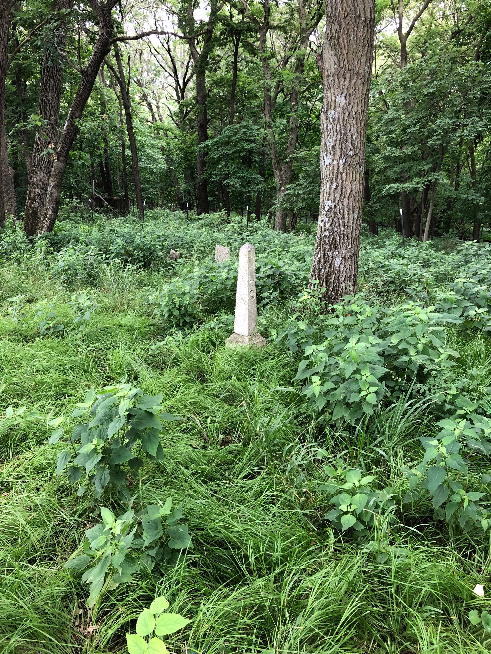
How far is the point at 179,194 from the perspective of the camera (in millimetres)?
25359

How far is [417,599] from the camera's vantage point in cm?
140

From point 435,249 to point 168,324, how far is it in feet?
28.8

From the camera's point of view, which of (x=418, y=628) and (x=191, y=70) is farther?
(x=191, y=70)

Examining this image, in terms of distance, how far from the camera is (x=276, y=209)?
1270cm

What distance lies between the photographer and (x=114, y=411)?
169 cm

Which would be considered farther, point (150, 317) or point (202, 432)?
point (150, 317)

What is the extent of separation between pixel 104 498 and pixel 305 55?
1389 cm

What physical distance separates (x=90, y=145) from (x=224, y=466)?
37.9 feet

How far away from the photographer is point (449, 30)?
13.6 meters

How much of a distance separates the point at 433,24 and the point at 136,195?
15569 mm

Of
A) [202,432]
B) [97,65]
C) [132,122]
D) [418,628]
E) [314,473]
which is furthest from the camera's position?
[132,122]

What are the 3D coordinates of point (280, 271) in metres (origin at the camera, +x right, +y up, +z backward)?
(0.44, 0.69, -4.27)

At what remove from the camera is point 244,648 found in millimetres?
1251

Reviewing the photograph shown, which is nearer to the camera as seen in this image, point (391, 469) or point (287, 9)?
point (391, 469)

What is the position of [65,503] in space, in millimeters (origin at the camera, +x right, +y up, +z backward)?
(-985, -966, -1866)

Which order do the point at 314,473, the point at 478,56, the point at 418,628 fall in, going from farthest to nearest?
the point at 478,56 → the point at 314,473 → the point at 418,628

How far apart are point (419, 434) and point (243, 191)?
1777cm

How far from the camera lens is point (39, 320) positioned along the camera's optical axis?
381 cm

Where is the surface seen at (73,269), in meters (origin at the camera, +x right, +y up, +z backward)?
(-2.97, 1.00, -5.90)

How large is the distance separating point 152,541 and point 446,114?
11.9m

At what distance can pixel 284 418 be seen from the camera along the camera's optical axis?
245 cm

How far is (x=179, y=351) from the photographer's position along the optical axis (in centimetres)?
340
